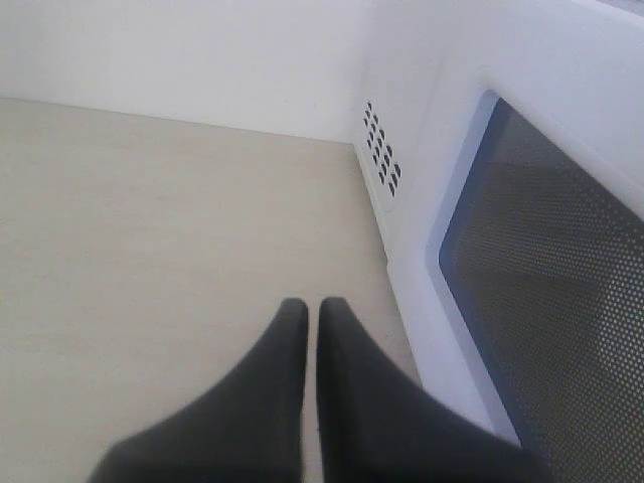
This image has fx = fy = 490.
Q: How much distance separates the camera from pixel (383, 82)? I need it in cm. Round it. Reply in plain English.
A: Looks like 51 cm.
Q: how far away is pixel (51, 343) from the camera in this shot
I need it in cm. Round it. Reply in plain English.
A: Estimated at 31 cm.
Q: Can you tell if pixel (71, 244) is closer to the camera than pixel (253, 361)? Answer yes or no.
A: no
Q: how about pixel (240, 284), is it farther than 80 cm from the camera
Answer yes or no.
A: no
